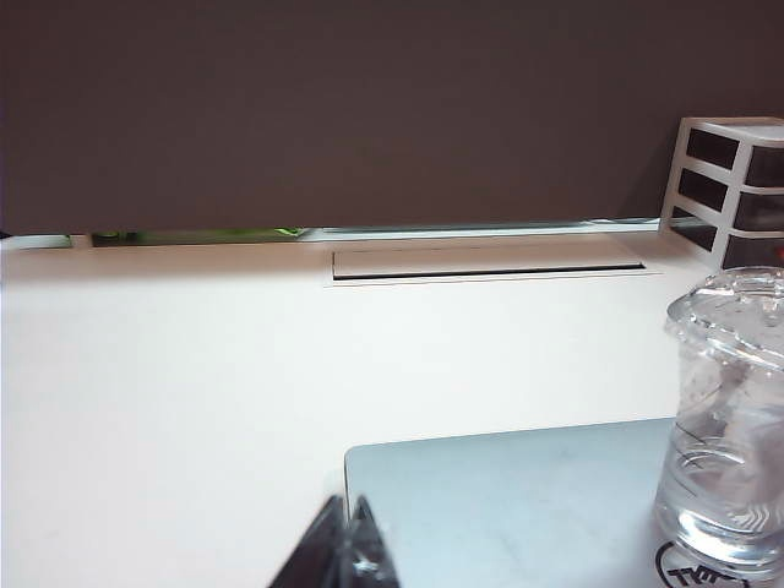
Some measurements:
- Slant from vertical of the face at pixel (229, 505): 90 deg
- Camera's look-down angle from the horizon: 25 deg
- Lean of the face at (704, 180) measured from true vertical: 3 deg
